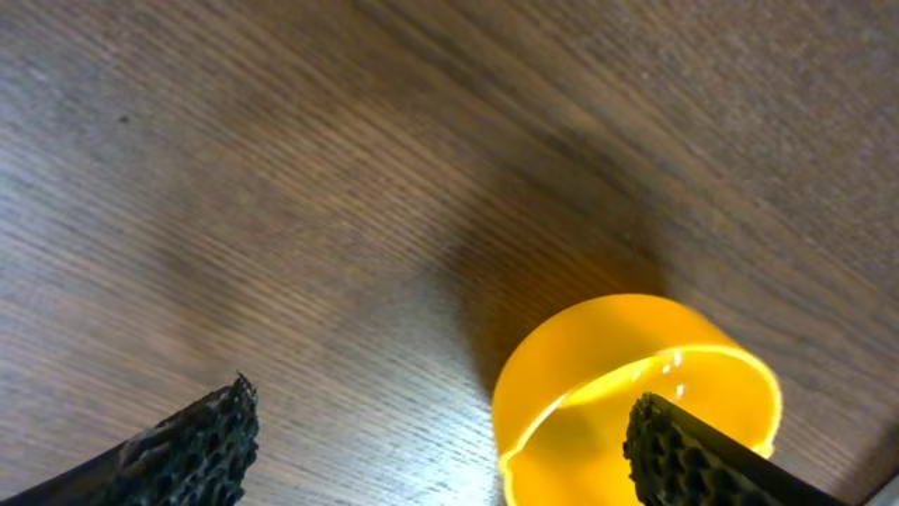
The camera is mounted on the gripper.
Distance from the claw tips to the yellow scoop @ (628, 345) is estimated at 0.04m.
